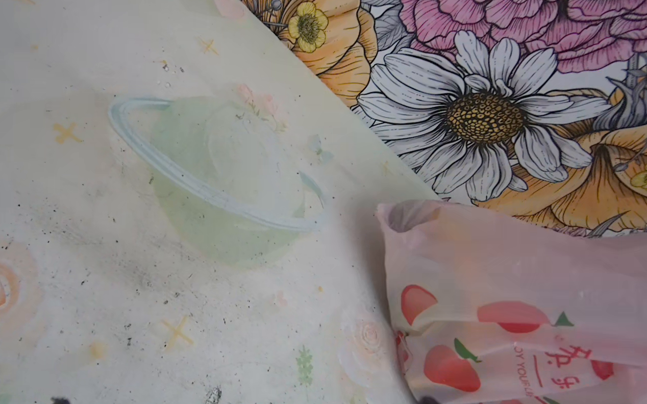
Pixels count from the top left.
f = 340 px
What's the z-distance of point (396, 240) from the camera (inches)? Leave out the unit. 16.7
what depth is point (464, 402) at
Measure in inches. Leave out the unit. 15.8
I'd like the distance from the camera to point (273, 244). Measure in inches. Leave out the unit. 14.8
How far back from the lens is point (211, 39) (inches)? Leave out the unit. 16.9
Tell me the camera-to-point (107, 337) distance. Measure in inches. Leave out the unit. 8.9
